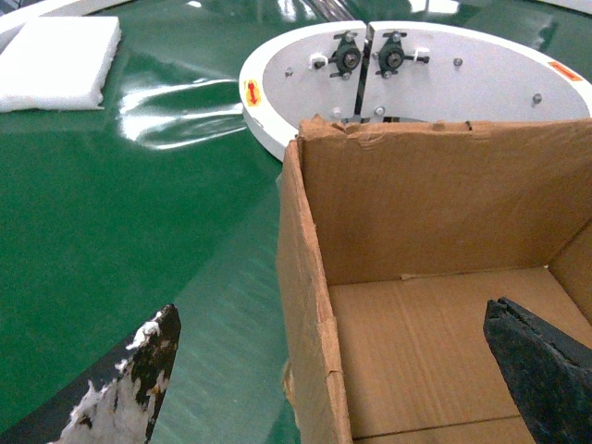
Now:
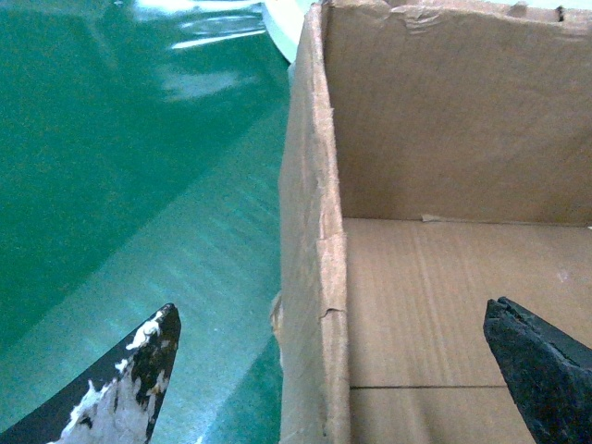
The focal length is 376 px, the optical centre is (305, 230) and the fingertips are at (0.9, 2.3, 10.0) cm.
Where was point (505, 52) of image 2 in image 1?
[436, 153]
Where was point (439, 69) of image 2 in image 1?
[391, 169]
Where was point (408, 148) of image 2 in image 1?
[378, 226]
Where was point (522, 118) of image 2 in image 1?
[462, 193]
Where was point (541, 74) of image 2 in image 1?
[467, 164]
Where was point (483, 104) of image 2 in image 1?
[429, 188]
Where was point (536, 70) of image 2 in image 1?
[463, 162]
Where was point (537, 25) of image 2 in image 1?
[454, 135]
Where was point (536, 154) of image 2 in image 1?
[482, 216]
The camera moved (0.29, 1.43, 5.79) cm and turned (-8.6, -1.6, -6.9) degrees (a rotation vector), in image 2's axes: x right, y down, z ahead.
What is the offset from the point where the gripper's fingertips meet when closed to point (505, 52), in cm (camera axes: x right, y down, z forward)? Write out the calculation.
Match in image 1: (436, 153)
Lens distortion: small
Without the rotation = (436, 153) rotated by (8.6, 1.6, 6.9) degrees = (466, 109)
Shift in y = 109 − 52 = 57 px
Pixels from centre = 109 − 230 = -121 px
Depth = (focal length × move down − pixels from centre × move ahead) ÷ shift = (376 × 1.43 − (-121) × 5.79) ÷ 57 = (537.68 − (-700.59)) ÷ 57 = 1238.27 ÷ 57 = 21.7 cm
Right of the camera = (x − centre x) × depth ÷ focal length = (505 − 305) × 21.7 ÷ 376 = 11.5 cm
Down from the camera = (y − centre y) × depth ÷ focal length = (52 − 230) × 21.7 ÷ 376 = -10.3 cm
From the fingertips = (right, down, depth) − fingertips = (11.5, -10.3, 21.7) − (0.9, 2.3, 10.0) = (10.6, -12.6, 11.7) cm
Would the fingertips close on that exact spot? no
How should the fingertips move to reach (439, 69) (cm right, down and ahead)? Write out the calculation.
Match in image 1: (391, 169)
Lens distortion: small
Without the rotation = (391, 169) rotated by (8.6, 1.6, 6.9) degrees = (416, 121)
Shift in y = 121 − 69 = 52 px
Pixels from centre = 121 − 230 = -109 px
Depth = (focal length × move down − pixels from centre × move ahead) ÷ shift = (376 × 1.43 − (-109) × 5.79) ÷ 52 = (537.68 − (-631.11)) ÷ 52 = 1168.79 ÷ 52 = 22.5 cm
Right of the camera = (x − centre x) × depth ÷ focal length = (439 − 305) × 22.5 ÷ 376 = 8.0 cm
Down from the camera = (y − centre y) × depth ÷ focal length = (69 − 230) × 22.5 ÷ 376 = -9.6 cm
From the fingertips = (right, down, depth) − fingertips = (8.0, -9.6, 22.5) − (0.9, 2.3, 10.0) = (7.1, -11.9, 12.5) cm
Would the fingertips close on that exact spot? no
